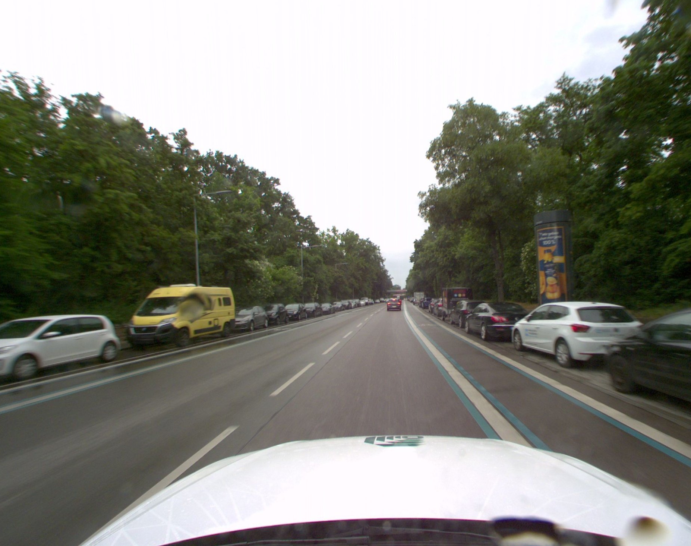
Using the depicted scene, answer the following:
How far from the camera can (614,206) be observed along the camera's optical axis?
56.5ft

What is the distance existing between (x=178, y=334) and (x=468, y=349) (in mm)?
11083

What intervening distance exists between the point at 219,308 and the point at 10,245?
23.9 ft

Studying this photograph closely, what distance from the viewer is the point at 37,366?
9736 millimetres

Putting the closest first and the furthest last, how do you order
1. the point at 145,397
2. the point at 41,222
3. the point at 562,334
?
the point at 145,397 < the point at 562,334 < the point at 41,222

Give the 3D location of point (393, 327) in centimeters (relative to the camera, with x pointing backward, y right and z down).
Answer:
(-1934, 272, 293)

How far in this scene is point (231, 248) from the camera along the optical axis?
88.2ft

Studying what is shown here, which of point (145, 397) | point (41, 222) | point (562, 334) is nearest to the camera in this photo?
point (145, 397)

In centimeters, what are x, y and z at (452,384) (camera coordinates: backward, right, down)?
(-609, 191, 195)

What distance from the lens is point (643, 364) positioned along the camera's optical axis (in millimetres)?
4672

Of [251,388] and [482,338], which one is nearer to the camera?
[251,388]

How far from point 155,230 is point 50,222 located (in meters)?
5.18

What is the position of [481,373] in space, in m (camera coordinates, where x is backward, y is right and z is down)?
(-6.92, 2.77, 2.01)

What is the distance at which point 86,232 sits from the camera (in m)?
16.6

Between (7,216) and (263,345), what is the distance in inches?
346

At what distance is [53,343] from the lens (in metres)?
10.1

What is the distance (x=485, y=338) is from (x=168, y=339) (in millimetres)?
11944

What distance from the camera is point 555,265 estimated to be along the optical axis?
1383 cm

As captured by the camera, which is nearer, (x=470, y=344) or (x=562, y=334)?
(x=562, y=334)

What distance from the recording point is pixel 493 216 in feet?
62.1

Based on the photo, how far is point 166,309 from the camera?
662 inches

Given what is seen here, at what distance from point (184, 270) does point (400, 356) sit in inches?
758
